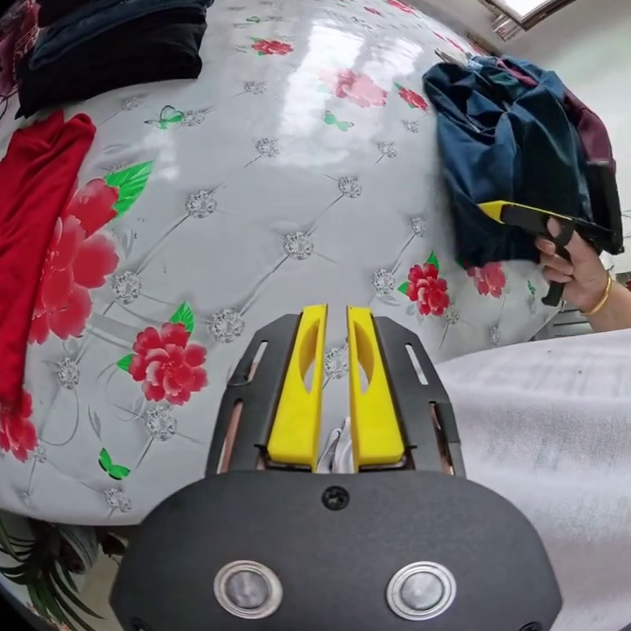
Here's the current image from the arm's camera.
Please tell me the depth of the spot at (x=356, y=87) as seen from the camera. A rough figure will do. Tell me briefly. 37 cm.
Depth reading at the spot at (x=238, y=419)? A rough figure will do. Tell me briefly. 7 cm from the camera.
From where this photo was taken, how far away is the spot at (x=144, y=182)? A rough figure will do. Tell me briefly. Close to 24 cm.
Along the viewing direction, how far away is the spot at (x=213, y=365)? A rough figure will do. Tell me briefly. About 25 cm.
What depth does the camera see the spot at (x=342, y=135) at? A rough figure will do. Answer in a sentence. Its depth is about 34 cm.
